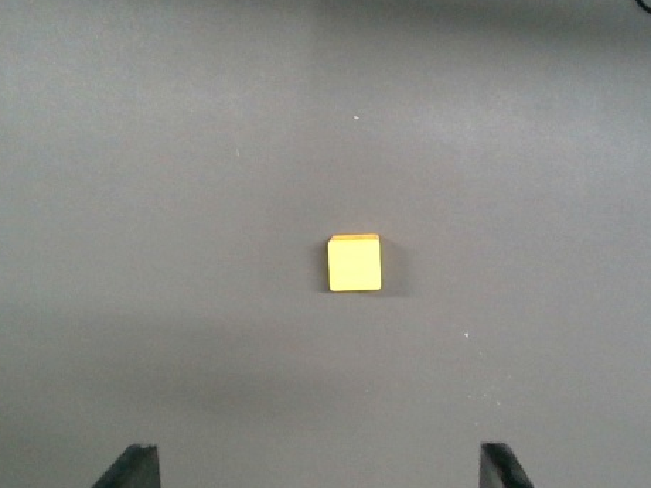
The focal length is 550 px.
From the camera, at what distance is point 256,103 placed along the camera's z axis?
57.8cm

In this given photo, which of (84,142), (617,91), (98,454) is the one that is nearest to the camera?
(617,91)

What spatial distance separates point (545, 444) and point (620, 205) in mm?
273

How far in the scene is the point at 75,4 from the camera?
0.58 m

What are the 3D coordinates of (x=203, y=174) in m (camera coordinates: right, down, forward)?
(-0.130, -0.073, 0.591)

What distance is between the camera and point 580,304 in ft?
1.87

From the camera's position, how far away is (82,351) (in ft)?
2.05

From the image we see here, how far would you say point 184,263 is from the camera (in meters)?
0.60

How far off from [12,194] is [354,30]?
0.41m

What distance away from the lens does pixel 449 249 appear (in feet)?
1.89

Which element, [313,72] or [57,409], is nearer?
[313,72]

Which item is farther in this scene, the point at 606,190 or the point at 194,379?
the point at 194,379

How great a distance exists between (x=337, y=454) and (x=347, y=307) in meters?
0.17

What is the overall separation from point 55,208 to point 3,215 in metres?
0.06

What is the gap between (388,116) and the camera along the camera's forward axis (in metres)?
0.57

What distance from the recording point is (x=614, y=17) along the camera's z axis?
0.54 metres

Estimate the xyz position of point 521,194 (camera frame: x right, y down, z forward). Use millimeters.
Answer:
(204, -51, 565)

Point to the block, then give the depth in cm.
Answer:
(355, 262), 53.6 cm
